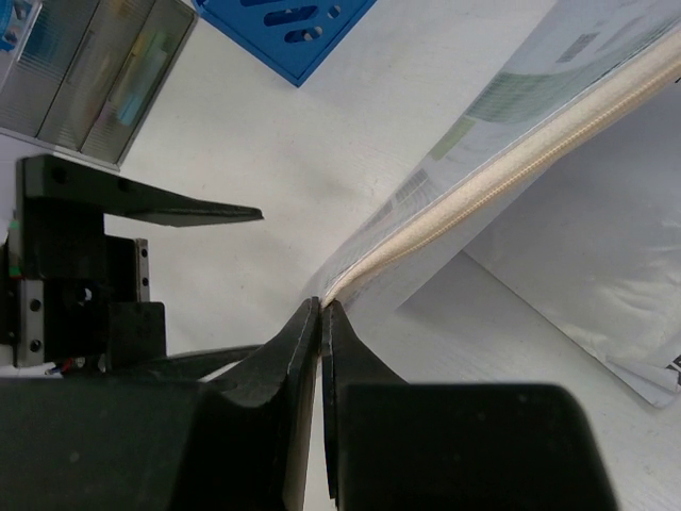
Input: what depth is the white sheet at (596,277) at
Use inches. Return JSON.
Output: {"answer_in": 10.0}
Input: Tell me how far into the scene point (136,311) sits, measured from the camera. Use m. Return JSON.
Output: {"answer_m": 0.260}
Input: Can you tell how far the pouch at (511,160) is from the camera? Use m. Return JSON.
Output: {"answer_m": 0.126}
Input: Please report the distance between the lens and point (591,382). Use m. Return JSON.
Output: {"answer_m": 0.255}
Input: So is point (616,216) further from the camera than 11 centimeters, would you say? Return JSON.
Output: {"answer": true}
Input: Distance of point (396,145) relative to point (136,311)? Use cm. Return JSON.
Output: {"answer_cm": 24.0}
